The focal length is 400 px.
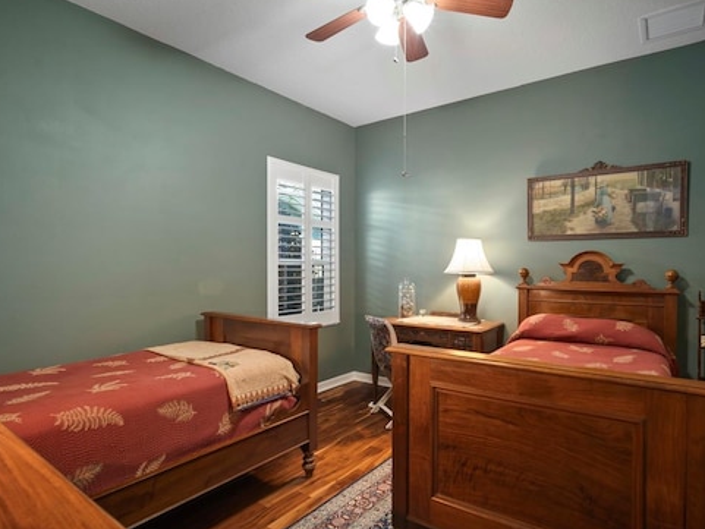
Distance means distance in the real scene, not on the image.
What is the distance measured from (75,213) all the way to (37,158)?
0.34 m

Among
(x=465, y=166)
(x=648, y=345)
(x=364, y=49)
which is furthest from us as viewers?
(x=465, y=166)

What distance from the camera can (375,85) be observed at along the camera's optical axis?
137 inches

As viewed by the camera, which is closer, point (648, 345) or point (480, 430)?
point (480, 430)

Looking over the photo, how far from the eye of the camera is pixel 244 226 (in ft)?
11.4

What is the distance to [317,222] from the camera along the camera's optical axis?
410cm

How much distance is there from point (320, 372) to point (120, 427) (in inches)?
98.0

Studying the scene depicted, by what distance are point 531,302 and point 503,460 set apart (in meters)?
2.14

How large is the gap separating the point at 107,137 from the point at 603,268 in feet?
11.8

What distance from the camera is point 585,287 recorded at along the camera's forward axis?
296 cm

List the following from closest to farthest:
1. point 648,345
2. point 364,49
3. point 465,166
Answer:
point 648,345
point 364,49
point 465,166

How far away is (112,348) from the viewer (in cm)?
269

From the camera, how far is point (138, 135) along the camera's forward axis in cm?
282

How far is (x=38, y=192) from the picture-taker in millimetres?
2407

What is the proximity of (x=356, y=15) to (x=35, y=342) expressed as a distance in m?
2.51

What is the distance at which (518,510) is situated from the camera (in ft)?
4.43

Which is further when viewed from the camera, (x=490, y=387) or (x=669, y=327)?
(x=669, y=327)

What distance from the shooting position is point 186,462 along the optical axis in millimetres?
1867

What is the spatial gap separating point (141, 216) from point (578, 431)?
282 cm

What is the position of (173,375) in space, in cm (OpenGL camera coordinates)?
(-87, -55, -204)

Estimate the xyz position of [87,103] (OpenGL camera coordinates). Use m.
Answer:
(-1.61, 0.98, -2.58)

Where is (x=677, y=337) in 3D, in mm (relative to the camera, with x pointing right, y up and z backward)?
(2341, -526, -2682)

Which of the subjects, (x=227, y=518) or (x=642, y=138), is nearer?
(x=227, y=518)
